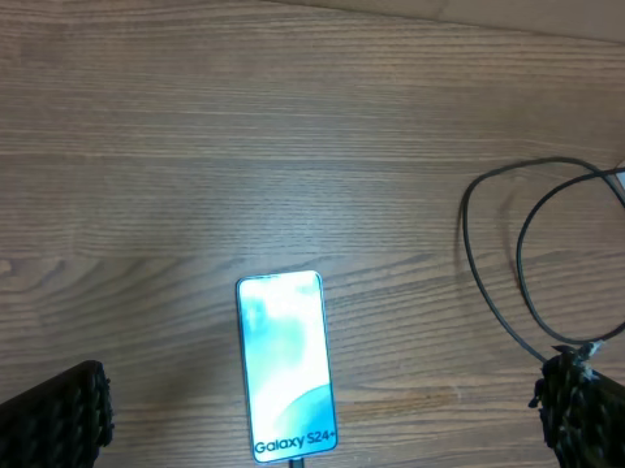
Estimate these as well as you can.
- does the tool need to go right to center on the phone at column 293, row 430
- no
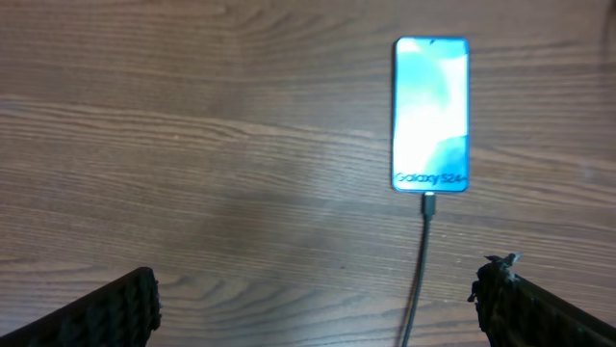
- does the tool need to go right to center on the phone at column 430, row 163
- yes
